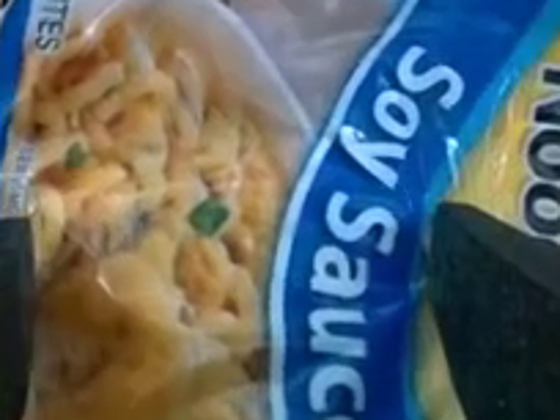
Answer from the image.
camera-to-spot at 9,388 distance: 9.1 centimeters
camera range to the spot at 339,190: 11.1 centimeters
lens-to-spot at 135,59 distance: 11.2 centimeters
